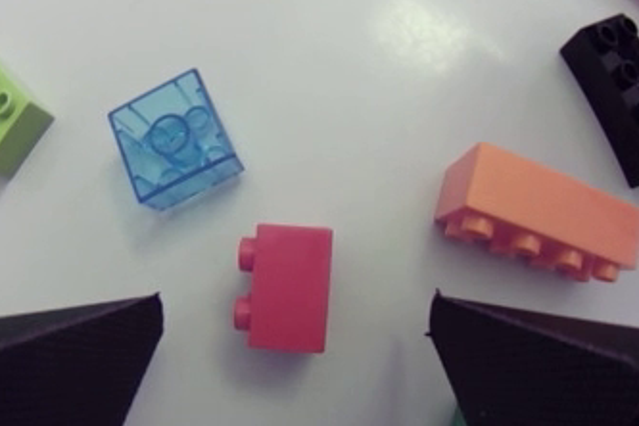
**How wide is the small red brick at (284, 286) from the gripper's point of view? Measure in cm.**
1.9 centimetres

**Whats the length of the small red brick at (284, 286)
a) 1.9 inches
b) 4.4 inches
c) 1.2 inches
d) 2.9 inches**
c

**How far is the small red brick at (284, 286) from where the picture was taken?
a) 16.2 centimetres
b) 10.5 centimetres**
b

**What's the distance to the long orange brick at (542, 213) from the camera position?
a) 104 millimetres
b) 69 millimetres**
a

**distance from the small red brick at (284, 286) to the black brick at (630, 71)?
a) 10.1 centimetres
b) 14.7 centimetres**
b

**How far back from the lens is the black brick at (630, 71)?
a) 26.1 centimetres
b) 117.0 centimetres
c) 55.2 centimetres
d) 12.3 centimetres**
d

